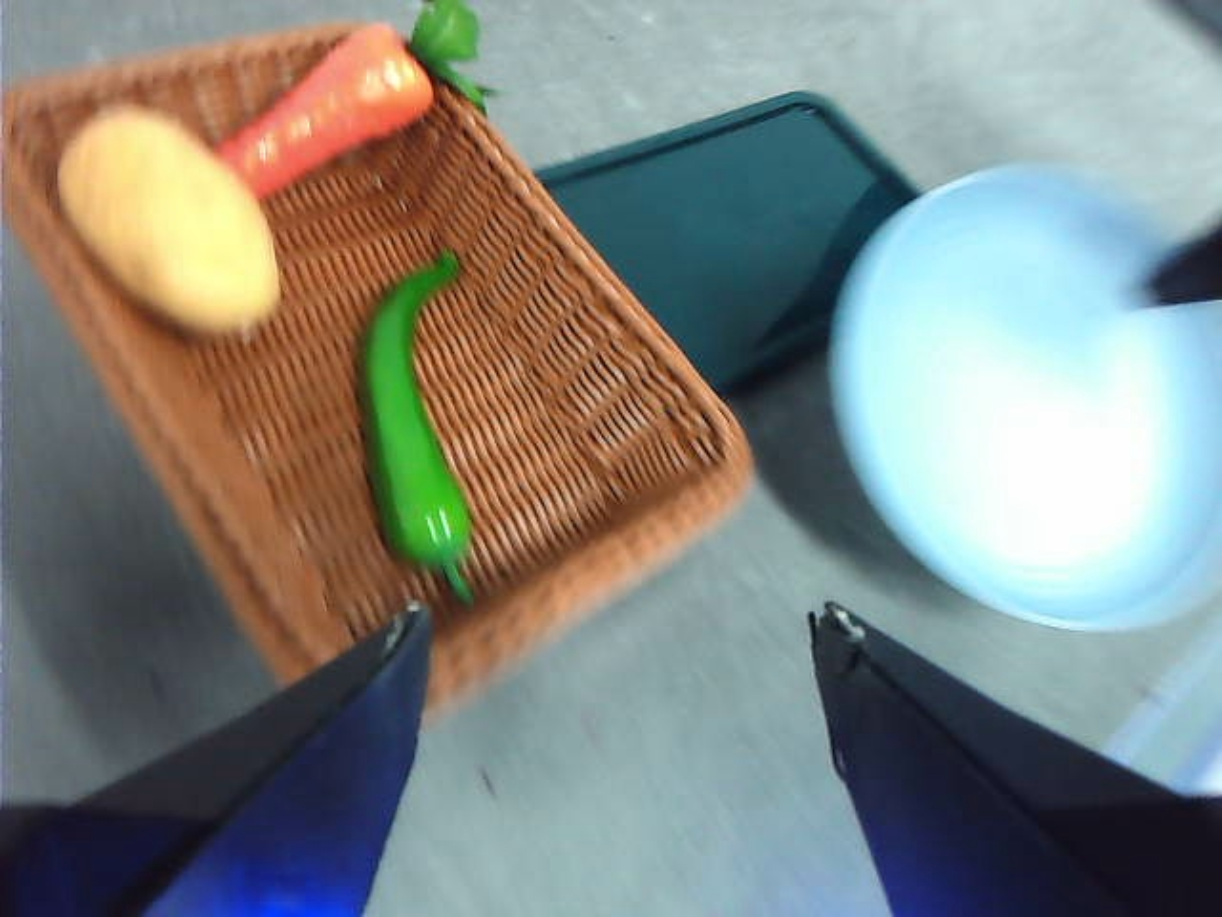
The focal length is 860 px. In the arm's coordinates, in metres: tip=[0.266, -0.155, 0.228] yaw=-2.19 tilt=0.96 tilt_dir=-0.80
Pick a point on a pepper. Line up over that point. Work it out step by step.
Pepper: at (411, 440)
Going straight down, the gripper lands at: (481, 863)
Gap right in the picture: about -0.044 m
Gap up in the picture: about 0.139 m
Picture right, in the arm's axes = (cos(yaw), sin(yaw)) = (cos(-2.19), sin(-2.19)) = (-0.580, -0.814)
Picture up, in the arm's axes = (-sin(yaw), cos(yaw)) = (0.814, -0.580)
Move = gap right * picture right + gap up * picture up = -0.044 * (-0.580, -0.814) + 0.139 * (0.814, -0.580) = (0.139, -0.045) m
Target = tip + move = (0.266, -0.155) + (0.139, -0.045) = (0.405, -0.200) m
Distance to move = sqrt(0.139^2 + (-0.045)^2) = 0.146 m
Lined up before the move (within 0.02 m)? 0.146 >= 0.02, so no
